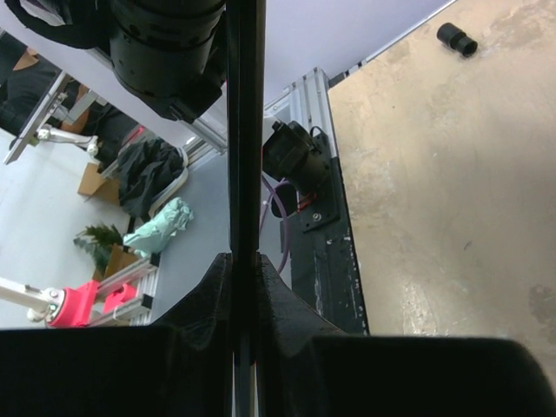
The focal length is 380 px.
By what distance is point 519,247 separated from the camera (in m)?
0.417

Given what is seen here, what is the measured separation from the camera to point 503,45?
552 mm

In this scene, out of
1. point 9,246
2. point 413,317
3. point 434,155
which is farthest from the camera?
point 9,246

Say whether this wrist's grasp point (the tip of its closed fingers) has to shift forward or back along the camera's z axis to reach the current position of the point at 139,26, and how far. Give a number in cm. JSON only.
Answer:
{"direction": "forward", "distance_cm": 2.7}

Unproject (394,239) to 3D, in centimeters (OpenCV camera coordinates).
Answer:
(15.6, 4.2, 52.1)

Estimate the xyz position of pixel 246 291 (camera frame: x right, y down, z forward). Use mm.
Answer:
(-9, 22, 100)

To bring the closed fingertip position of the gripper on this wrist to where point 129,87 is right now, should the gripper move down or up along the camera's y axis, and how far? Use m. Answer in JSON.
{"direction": "up", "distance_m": 0.101}

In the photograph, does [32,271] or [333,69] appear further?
[32,271]

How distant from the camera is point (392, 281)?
0.492 m

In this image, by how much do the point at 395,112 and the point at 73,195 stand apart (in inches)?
106.25

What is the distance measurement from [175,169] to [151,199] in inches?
3.85

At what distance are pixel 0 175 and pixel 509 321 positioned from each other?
2873 mm

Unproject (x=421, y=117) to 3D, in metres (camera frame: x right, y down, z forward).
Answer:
(0.217, -0.138, 0.589)

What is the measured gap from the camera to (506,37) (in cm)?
55.5

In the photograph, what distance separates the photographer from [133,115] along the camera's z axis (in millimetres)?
1052

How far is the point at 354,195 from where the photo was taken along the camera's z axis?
0.604 meters

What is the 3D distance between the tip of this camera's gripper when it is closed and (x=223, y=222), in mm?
657

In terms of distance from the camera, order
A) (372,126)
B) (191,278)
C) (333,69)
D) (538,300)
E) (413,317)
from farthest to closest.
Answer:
(333,69)
(191,278)
(372,126)
(413,317)
(538,300)

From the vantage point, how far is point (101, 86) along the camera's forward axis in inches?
38.99

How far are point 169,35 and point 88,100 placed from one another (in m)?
1.109

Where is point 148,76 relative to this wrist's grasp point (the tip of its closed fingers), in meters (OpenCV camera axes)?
(-0.059, -0.102, 0.059)

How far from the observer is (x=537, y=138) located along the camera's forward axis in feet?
1.506

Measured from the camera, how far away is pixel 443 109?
56.9 cm

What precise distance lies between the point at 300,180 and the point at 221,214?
261 millimetres

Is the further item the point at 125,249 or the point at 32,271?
the point at 125,249

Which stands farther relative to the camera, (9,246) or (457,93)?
(9,246)

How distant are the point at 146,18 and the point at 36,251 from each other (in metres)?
2.662
